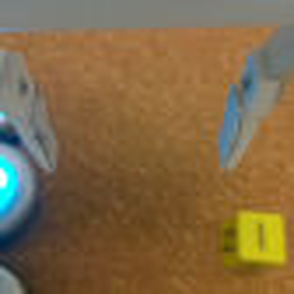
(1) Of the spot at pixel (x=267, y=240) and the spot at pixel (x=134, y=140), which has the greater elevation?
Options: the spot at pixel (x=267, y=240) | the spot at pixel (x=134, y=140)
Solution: the spot at pixel (x=267, y=240)
